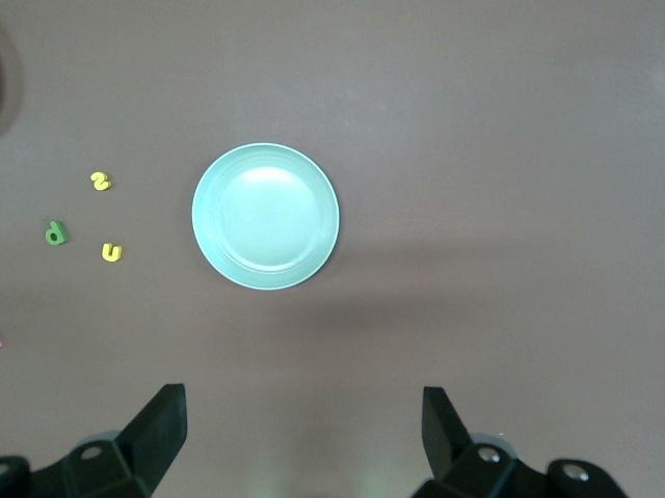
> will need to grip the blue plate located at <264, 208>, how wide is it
about 19.8 centimetres
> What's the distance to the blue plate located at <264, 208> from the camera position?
about 55.6 centimetres
